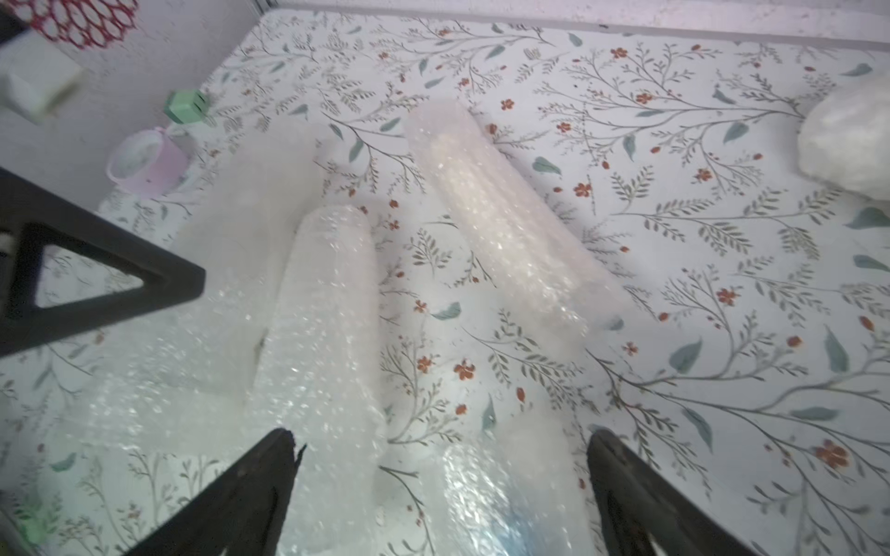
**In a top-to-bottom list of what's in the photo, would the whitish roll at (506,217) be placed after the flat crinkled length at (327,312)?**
no

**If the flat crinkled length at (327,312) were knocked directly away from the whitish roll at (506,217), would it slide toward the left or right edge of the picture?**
left

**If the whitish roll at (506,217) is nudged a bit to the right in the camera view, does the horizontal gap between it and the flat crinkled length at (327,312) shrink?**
no

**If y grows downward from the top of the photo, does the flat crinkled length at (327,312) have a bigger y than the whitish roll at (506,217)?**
yes

